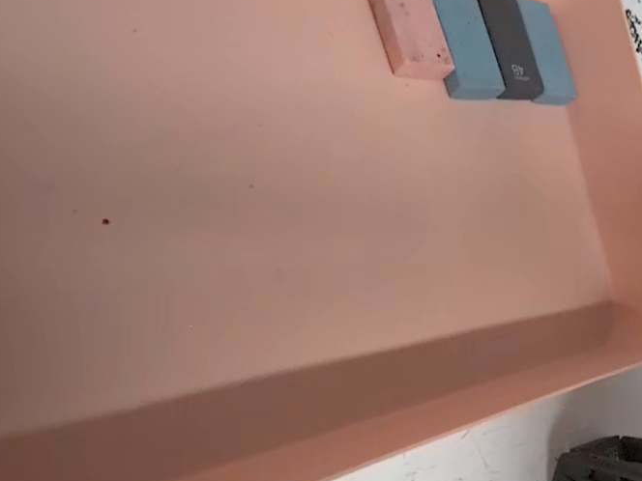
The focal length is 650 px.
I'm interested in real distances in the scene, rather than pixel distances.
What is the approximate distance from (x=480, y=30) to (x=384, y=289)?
0.385ft

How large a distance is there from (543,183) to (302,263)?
4.97 inches

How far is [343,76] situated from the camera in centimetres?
25.1

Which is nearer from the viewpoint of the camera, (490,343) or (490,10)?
(490,343)

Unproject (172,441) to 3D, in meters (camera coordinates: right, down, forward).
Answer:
(-0.037, 0.051, 0.191)

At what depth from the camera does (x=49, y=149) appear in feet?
0.66

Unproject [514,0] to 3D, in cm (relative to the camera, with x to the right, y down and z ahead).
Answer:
(8.7, -10.1, 29.6)

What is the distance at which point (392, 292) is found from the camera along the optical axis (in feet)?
0.77

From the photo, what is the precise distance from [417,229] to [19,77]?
0.385 ft

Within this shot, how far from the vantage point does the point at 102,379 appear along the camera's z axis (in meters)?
0.19

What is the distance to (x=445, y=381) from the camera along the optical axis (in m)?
0.23

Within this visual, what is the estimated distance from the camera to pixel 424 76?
0.27m

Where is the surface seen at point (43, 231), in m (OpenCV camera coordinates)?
(-0.063, 0.000, 0.195)

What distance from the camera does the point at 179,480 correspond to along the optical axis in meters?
0.19

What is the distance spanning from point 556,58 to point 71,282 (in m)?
0.22

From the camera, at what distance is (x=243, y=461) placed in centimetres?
19.5

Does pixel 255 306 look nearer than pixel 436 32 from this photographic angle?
Yes

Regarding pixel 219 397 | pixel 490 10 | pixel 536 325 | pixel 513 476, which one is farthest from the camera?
pixel 490 10

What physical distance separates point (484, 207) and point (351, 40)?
2.95 inches

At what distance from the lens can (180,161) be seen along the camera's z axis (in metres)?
0.22

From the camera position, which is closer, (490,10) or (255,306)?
(255,306)

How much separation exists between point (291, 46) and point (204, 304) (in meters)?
0.09

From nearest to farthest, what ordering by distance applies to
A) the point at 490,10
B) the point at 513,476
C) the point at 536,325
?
the point at 513,476 < the point at 536,325 < the point at 490,10
